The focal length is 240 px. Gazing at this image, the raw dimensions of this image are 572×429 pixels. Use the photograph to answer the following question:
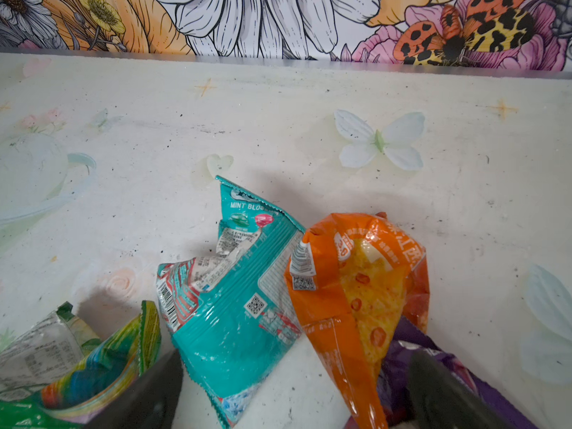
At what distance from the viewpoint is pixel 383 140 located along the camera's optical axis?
0.900ft

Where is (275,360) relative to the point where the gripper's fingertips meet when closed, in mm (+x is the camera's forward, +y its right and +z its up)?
(80, -10, -44)

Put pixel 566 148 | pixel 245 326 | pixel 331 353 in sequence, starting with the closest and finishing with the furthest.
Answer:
pixel 331 353 → pixel 245 326 → pixel 566 148

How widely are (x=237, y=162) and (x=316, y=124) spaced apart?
10.6cm

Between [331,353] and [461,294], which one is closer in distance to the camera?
[331,353]

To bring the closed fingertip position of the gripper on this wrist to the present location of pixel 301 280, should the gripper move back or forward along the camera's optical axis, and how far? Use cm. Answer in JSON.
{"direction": "forward", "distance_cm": 7.0}

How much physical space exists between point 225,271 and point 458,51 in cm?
39.6

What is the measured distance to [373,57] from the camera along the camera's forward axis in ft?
1.171

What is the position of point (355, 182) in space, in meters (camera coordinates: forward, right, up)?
(0.255, 0.074, 0.031)

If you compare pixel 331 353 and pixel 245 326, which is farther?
pixel 245 326

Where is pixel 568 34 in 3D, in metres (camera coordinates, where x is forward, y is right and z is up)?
(0.280, 0.330, 0.196)

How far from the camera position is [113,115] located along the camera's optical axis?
1.171 feet

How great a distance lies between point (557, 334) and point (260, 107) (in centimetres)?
35.8

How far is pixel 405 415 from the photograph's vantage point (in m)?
0.129

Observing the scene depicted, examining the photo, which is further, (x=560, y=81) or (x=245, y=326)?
(x=560, y=81)

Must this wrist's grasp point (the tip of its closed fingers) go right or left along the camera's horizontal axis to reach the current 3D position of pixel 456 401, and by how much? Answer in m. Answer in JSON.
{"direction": "right", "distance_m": 0.044}

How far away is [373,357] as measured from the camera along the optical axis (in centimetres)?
12.1

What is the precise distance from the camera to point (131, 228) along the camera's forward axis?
0.877ft

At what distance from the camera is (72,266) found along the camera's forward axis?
25.7 centimetres

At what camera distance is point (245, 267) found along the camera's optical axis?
6.44 inches

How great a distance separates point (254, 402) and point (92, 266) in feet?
0.682

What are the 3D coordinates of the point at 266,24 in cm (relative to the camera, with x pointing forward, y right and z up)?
(35.8, -2.7, 25.2)

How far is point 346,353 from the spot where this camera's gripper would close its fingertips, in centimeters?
5.2

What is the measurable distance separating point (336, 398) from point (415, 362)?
0.123 m

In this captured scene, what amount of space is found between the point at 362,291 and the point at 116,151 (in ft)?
1.119

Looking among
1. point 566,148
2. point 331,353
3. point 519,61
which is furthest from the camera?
point 519,61

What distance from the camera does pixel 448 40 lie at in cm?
31.5
